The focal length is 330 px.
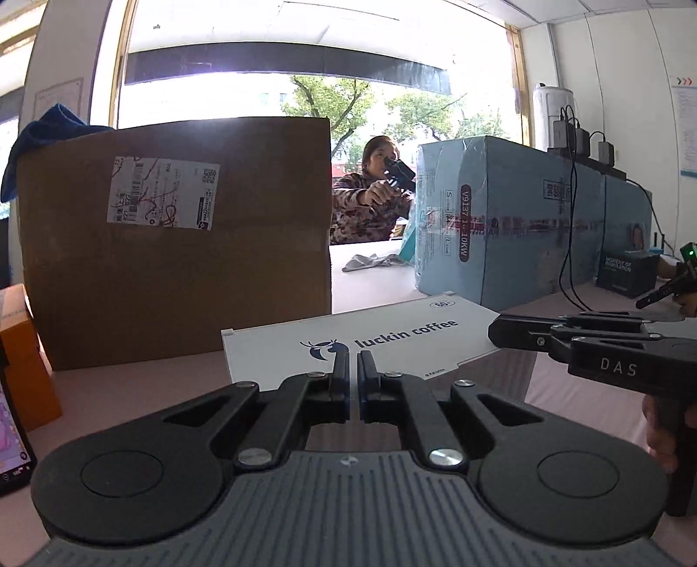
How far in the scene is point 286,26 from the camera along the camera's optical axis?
8.405 ft

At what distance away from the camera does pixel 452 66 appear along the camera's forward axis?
309.3 centimetres

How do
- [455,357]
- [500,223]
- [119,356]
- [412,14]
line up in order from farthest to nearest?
1. [412,14]
2. [500,223]
3. [119,356]
4. [455,357]

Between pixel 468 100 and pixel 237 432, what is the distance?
3725mm

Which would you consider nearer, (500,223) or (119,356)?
(119,356)

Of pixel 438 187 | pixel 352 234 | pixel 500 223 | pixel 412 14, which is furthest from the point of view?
pixel 412 14

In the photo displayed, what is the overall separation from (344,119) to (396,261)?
125.23 inches

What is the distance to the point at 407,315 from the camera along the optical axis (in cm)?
24.5

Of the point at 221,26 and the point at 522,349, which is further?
the point at 221,26

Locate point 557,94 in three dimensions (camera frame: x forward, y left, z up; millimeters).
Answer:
(1722, -1520, 1394)

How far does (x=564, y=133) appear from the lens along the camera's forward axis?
1.803 feet

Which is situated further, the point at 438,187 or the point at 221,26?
the point at 221,26

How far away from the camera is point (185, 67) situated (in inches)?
101.82

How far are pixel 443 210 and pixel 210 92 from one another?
3.442 meters

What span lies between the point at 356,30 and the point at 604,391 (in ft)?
12.333

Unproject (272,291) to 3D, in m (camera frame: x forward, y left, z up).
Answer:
(0.396, 0.095, -0.007)

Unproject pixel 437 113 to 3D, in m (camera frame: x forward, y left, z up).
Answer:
(3.301, -1.011, 1.974)

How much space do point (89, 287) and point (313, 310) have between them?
0.295m

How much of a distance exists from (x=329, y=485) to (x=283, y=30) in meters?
3.822

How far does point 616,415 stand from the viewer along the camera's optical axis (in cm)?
22.5

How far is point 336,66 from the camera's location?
320.7 centimetres

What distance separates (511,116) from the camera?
2553mm

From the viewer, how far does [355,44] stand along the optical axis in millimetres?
3066
